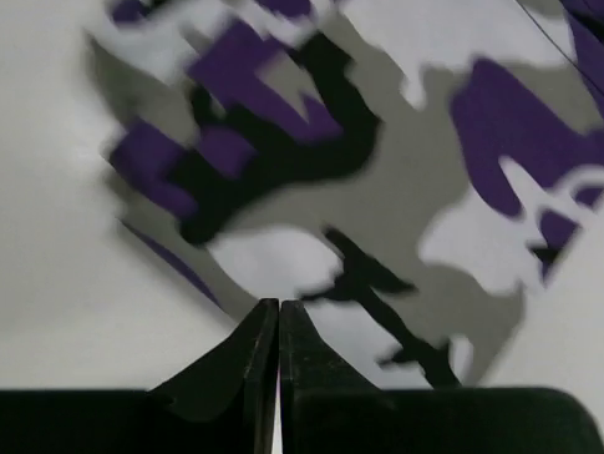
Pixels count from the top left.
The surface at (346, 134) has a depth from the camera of 24.4 centimeters.
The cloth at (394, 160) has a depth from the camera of 25.2 centimeters.
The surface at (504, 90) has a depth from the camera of 27.0 centimeters.
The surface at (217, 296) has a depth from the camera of 22.9 centimeters.
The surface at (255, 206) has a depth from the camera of 22.5 centimeters.
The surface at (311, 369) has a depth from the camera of 8.8 centimeters.
